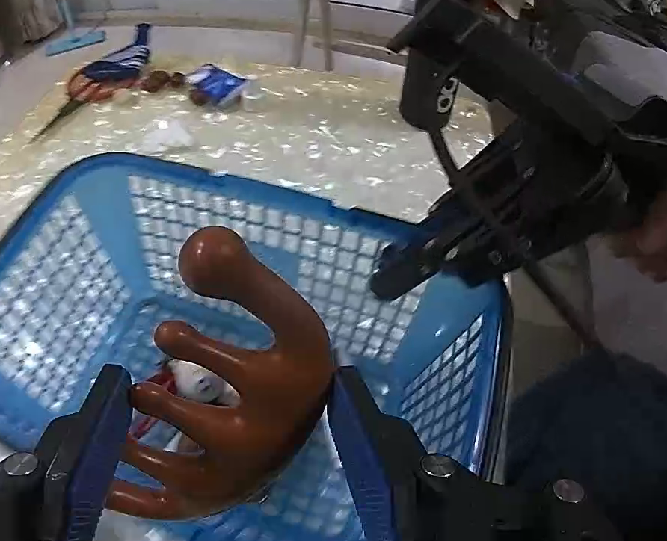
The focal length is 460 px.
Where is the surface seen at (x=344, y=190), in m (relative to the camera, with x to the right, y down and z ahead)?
(0.012, -0.078, 0.452)

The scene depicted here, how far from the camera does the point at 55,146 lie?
45.4 cm

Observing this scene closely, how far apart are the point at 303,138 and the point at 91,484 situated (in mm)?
461

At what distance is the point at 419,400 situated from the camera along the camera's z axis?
28.1cm

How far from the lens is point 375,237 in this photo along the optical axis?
0.842 ft

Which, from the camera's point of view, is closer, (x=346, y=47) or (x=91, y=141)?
(x=91, y=141)

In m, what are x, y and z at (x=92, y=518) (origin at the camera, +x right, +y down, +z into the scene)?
(-0.045, 0.050, 0.072)

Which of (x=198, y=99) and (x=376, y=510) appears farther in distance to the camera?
(x=198, y=99)

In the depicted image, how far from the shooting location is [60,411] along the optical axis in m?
0.276

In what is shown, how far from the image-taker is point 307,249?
27.9cm

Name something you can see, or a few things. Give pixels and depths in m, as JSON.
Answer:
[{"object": "brown wooden claw-shaped massager", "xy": [247, 361], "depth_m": 0.122}, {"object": "blue plastic basket", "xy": [52, 286], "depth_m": 0.255}]

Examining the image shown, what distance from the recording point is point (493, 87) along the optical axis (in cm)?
16.5

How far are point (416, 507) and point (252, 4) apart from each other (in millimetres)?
1880

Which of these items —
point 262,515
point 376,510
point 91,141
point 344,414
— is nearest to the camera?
point 376,510

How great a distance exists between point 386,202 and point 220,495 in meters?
0.363

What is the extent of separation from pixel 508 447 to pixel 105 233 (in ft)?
1.093

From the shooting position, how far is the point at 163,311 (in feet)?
1.143

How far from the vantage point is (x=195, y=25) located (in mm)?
1632
